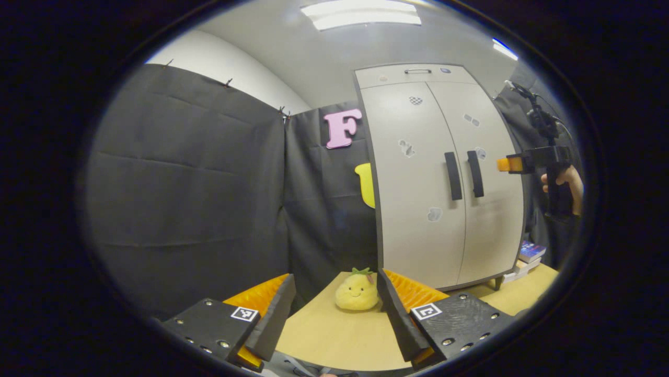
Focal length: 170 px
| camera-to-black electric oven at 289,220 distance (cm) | not in the image |
| cabinet pixel | 417,209 |
| distance from camera to the yellow plush toy (cm) | 55.4 |
| deeper object, point 349,136 vs point 365,103 | point 349,136 |
